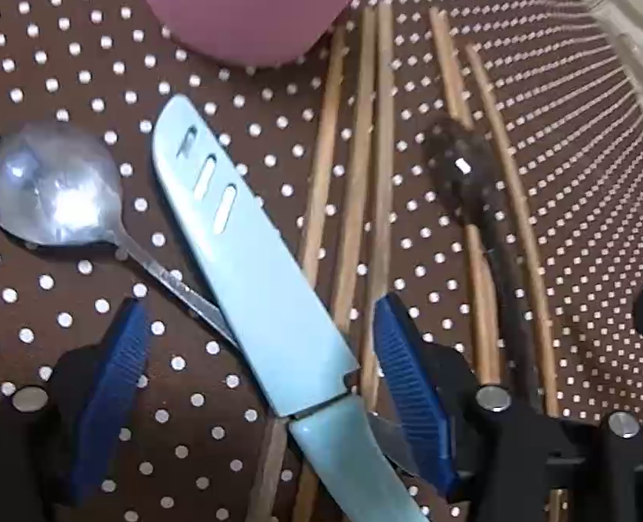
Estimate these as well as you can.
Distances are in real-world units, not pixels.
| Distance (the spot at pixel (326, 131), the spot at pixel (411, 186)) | 4 centimetres |
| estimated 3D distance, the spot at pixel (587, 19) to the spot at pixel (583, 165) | 20 centimetres |
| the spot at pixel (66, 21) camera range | 12 centimetres |
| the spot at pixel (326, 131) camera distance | 15 centimetres |
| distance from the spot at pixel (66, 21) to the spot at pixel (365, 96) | 11 centimetres |
